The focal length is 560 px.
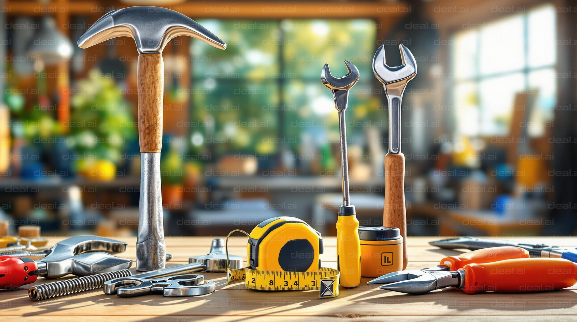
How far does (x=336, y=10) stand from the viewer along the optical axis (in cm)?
503

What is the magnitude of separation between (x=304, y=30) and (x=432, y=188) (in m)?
1.88

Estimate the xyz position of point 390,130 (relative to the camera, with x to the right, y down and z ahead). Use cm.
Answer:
(14, -4, 76)

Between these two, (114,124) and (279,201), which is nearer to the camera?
(114,124)

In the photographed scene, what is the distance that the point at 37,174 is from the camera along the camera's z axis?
139 inches

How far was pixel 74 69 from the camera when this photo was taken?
5006 millimetres

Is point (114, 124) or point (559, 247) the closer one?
point (559, 247)

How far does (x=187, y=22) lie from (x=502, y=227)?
2.80 m

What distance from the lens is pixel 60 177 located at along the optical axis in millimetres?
3646

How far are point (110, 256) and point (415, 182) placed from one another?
3.76m

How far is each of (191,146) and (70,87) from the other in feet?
4.03

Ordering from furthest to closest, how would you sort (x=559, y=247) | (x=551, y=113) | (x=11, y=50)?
1. (x=11, y=50)
2. (x=551, y=113)
3. (x=559, y=247)

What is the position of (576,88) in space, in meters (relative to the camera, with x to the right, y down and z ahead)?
(1.66, -0.42, 3.29)

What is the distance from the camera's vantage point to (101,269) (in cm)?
75

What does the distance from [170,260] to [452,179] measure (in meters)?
3.65

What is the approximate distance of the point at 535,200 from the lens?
334 centimetres

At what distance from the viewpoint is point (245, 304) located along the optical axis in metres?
0.62

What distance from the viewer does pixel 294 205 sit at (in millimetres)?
4393

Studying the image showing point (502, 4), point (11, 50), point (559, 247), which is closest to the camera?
point (559, 247)

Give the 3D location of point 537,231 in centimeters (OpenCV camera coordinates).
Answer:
(141, 40, 324)

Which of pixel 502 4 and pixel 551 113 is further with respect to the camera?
pixel 502 4

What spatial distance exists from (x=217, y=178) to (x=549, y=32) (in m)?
2.49

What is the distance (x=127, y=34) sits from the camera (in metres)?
0.80
